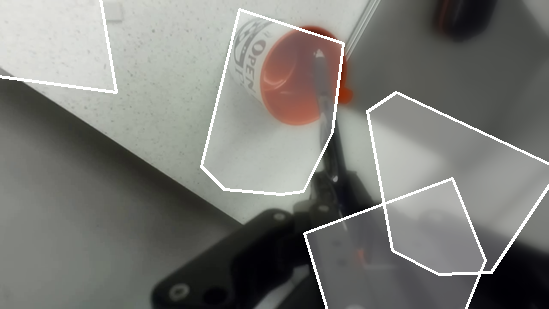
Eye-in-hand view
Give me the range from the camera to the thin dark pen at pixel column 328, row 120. Approx. 18.3 centimeters.
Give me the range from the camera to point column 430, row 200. Approx. 59.7 centimeters.
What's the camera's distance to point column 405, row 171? Approx. 52.7 centimeters.
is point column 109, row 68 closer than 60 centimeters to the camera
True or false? True.
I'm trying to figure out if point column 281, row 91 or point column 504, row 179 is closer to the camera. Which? Point column 281, row 91.
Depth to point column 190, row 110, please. Approx. 33.5 centimeters.
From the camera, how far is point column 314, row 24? Approx. 34.7 centimeters.
